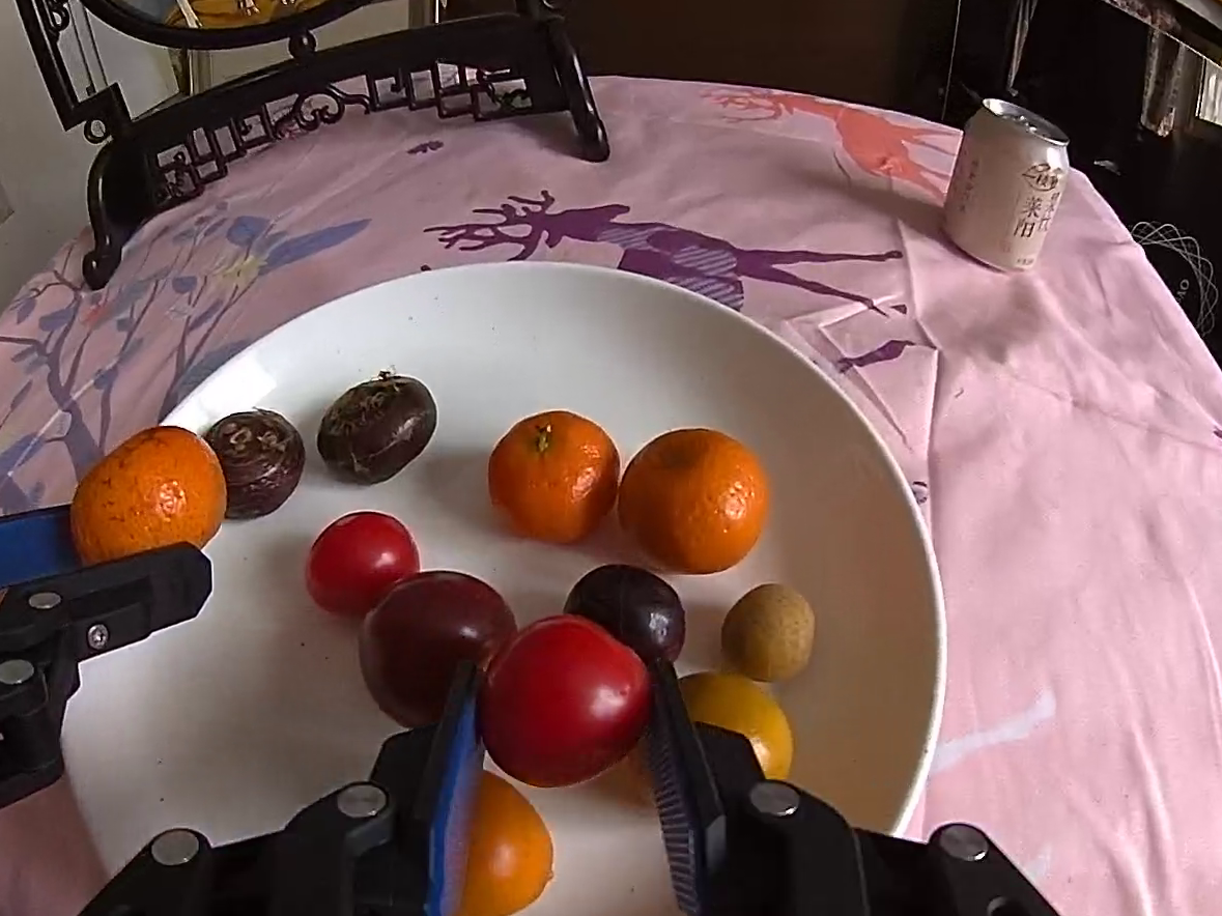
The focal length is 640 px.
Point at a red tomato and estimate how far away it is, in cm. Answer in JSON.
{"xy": [567, 699], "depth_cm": 10.2}
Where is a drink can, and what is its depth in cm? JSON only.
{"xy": [1004, 189], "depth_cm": 24.4}
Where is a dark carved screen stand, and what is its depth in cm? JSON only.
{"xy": [331, 102], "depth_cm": 36.7}
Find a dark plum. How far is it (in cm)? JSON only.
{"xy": [429, 635], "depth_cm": 13.9}
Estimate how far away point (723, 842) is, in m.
0.07
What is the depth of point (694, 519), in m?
0.16
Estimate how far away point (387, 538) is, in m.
0.17
